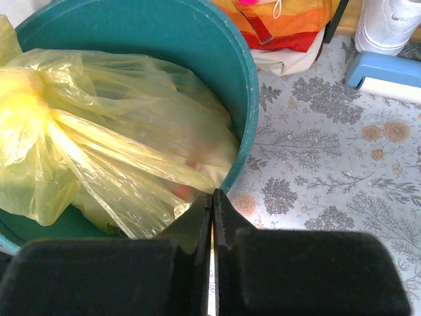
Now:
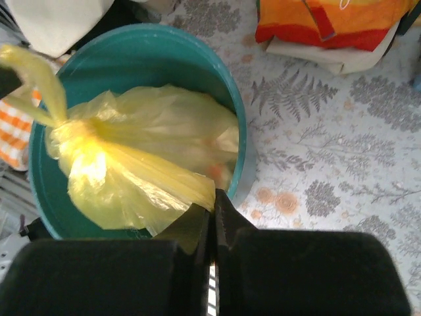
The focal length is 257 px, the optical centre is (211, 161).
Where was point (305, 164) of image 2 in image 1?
[259, 162]
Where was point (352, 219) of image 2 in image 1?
[311, 213]
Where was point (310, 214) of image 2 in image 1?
[270, 213]
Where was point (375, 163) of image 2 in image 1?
[324, 155]
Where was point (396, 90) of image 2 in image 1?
[332, 88]
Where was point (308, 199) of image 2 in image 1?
[266, 197]
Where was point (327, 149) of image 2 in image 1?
[278, 145]
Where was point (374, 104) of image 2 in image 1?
[315, 101]
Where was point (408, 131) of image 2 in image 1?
[348, 123]
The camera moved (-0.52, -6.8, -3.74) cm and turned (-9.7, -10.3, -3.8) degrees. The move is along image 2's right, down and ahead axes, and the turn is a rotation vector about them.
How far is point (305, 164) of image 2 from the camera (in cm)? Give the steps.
In image 1: (259, 162)
Lens distortion: small
Without the rotation = (259, 162) rotated by (9.7, 10.3, 3.8) degrees = (311, 122)
Parallax in y = 122 - 164 = -42 px
Pixels from centre = 122 - 161 = -39 px
Depth = (focal length * move down - pixels from centre * move ahead) / parallax = (257 * (-6.8) - (-39) * (-3.74)) / (-42) = (-1747.6 - 145.86) / (-42) = -1893.46 / (-42) = 45.1 cm
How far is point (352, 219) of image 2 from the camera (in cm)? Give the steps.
In image 1: (311, 213)
Lens distortion: small
Without the rotation = (311, 213) rotated by (9.7, 10.3, 3.8) degrees = (363, 180)
Parallax in y = 180 - 219 = -39 px
Pixels from centre = 180 - 161 = 19 px
Depth = (focal length * move down - pixels from centre * move ahead) / parallax = (257 * (-6.8) - 19 * (-3.74)) / (-39) = (-1747.6 - (-71.06)) / (-39) = -1676.54 / (-39) = 43.0 cm
